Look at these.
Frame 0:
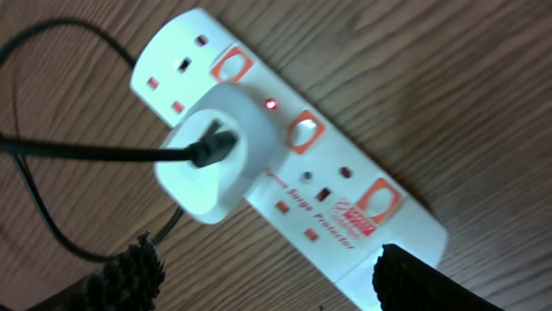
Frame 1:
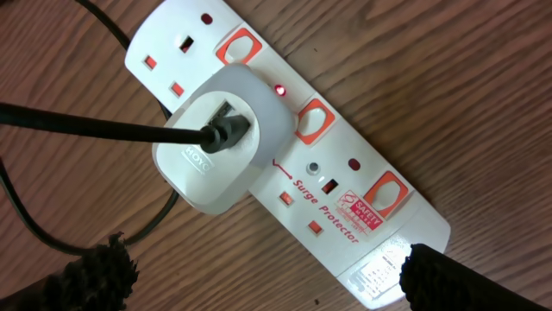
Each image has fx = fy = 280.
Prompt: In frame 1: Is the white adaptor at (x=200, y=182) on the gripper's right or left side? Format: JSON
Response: {"result": "left"}

